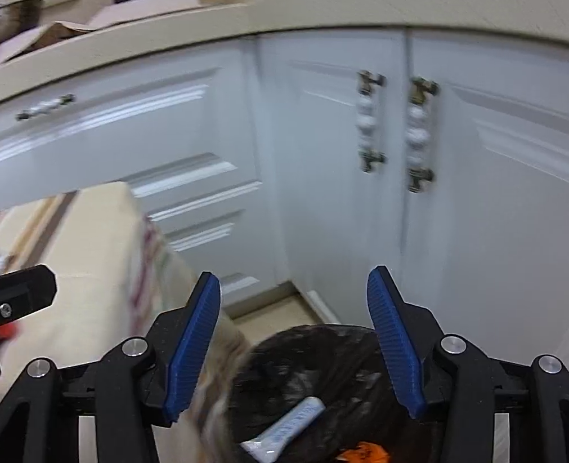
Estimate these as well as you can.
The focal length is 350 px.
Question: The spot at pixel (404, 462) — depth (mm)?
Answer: 358

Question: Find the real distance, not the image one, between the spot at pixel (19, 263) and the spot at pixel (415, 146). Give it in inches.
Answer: 16.8

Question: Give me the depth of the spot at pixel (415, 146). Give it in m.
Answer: 0.314

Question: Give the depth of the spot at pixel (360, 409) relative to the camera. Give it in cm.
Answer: 45.0

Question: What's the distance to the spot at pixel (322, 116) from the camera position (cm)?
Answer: 50.3

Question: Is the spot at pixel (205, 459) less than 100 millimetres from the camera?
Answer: Nope.

